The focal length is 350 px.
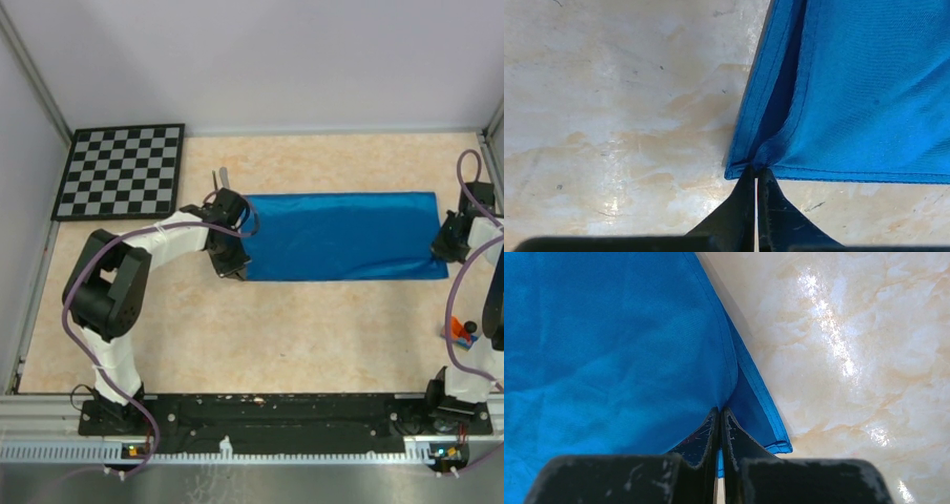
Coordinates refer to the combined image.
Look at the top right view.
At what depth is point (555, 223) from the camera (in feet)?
0.497

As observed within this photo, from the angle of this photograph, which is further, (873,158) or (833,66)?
(873,158)

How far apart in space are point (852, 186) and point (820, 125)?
0.053 m

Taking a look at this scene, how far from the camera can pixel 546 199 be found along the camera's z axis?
142 millimetres

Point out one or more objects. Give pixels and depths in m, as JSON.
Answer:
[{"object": "napkin", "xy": [926, 60], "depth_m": 0.133}]

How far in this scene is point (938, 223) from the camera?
0.738 feet

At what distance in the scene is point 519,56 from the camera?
10.5cm

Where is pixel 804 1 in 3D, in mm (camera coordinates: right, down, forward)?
(25, -40, 109)

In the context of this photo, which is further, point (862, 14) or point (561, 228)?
point (561, 228)

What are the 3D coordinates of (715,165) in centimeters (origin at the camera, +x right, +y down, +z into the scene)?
(-0.4, 1.7, 14.8)

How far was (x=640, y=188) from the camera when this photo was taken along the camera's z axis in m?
0.148

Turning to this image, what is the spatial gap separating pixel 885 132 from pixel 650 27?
11.3cm

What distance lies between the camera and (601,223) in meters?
0.157

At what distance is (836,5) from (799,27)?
14mm

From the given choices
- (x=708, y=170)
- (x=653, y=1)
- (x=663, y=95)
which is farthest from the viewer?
(x=708, y=170)

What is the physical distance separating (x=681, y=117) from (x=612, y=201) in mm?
51

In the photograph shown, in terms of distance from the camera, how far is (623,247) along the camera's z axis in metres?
0.034

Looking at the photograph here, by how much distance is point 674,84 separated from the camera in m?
0.120
